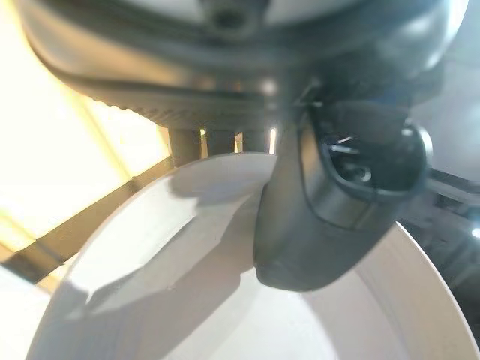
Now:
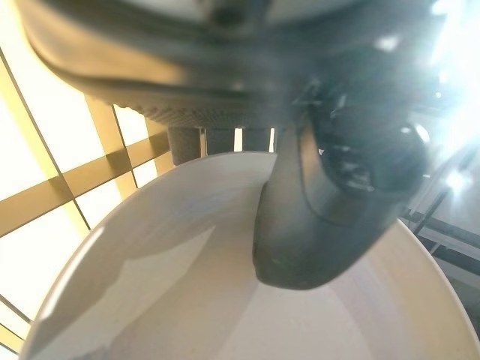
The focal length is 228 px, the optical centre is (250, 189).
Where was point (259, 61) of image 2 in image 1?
moved
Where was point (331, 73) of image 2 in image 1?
moved
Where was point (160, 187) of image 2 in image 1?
moved
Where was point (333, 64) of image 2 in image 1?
moved
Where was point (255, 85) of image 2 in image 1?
moved
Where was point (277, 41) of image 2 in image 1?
moved
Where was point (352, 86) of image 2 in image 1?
moved
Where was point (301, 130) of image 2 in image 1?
on the gripper
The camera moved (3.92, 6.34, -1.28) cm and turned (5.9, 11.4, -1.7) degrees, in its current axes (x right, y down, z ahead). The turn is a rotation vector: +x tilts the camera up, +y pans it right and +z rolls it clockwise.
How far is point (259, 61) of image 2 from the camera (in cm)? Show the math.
In image 1: it moved, so can't triangulate
Depth ≈ 6.6 cm
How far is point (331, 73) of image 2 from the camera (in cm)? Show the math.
In image 1: it moved, so can't triangulate
Depth ≈ 6.7 cm
